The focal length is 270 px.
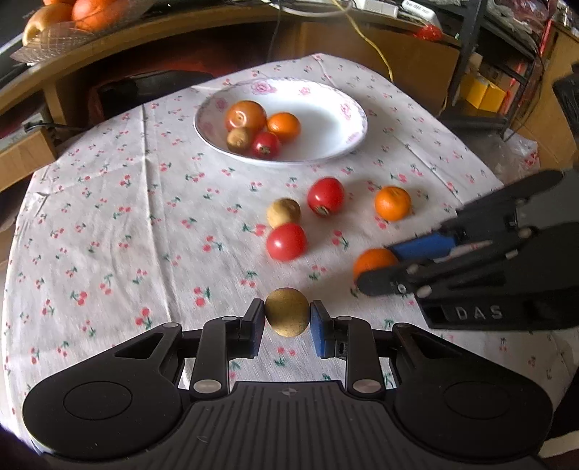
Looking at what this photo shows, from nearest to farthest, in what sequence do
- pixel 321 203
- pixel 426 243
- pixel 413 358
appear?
pixel 413 358, pixel 426 243, pixel 321 203

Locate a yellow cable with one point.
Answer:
(366,39)

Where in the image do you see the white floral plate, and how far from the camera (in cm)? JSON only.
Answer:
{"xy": [325, 144], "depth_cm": 27.2}

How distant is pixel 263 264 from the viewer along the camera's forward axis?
7.80 inches

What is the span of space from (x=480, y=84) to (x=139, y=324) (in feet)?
3.996

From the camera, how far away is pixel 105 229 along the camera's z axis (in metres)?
0.204

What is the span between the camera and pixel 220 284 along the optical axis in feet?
0.611

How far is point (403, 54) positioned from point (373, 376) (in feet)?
1.979

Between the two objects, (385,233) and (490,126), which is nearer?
(385,233)

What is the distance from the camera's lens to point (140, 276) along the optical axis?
18.4 centimetres

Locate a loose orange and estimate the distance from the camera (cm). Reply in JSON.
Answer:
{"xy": [392, 203], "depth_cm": 21.2}

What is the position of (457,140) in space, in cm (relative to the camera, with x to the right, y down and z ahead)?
(24.2, -14.9, 31.3)

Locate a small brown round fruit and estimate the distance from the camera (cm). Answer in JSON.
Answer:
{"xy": [287, 316], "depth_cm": 14.3}

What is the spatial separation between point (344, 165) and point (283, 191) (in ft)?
0.243

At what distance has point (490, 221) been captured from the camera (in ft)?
0.426

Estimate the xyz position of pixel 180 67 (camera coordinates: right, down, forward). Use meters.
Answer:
(-0.171, -0.279, 0.335)

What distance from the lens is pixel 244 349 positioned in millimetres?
104

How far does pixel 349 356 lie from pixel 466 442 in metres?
0.046

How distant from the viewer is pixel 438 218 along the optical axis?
0.765 feet

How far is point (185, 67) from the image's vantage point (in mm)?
337

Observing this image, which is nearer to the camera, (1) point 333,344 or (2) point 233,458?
(2) point 233,458

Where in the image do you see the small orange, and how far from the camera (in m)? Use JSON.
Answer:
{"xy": [372, 261], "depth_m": 0.174}
